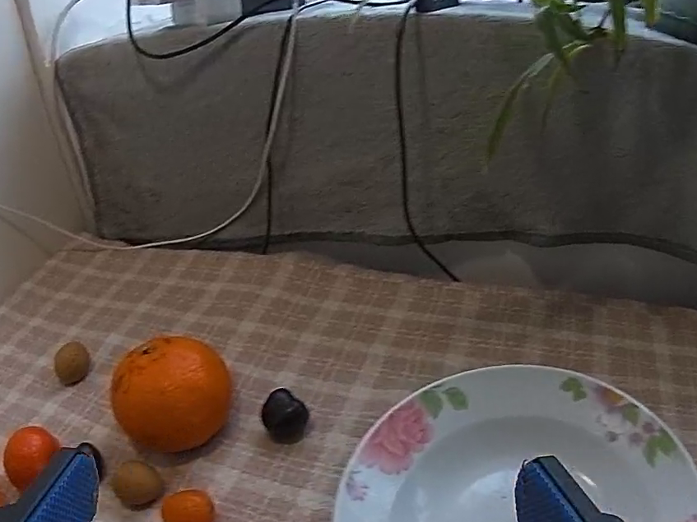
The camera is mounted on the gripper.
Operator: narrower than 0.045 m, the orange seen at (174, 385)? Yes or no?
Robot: no
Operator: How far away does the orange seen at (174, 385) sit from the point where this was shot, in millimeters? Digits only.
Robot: 264
